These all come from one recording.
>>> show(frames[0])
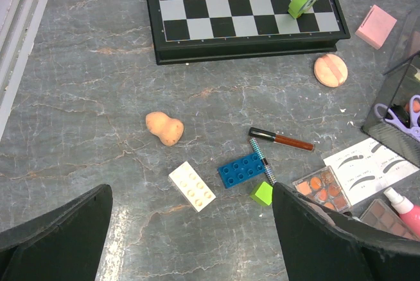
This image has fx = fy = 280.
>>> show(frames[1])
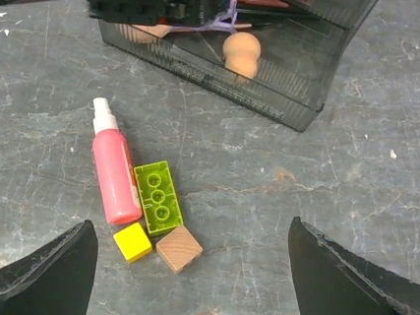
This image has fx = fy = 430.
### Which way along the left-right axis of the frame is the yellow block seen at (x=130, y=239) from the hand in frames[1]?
Left

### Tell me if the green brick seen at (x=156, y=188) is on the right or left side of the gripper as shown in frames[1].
Left

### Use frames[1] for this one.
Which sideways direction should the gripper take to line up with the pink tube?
Left

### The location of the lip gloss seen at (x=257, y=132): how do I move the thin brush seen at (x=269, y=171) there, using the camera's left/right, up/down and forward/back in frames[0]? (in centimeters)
Left 1.5cm / up 5.7cm / forward 0.7cm

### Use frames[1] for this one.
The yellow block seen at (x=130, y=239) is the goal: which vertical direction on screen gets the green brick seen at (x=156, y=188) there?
Down

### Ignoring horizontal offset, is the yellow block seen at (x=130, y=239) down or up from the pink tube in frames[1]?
Down

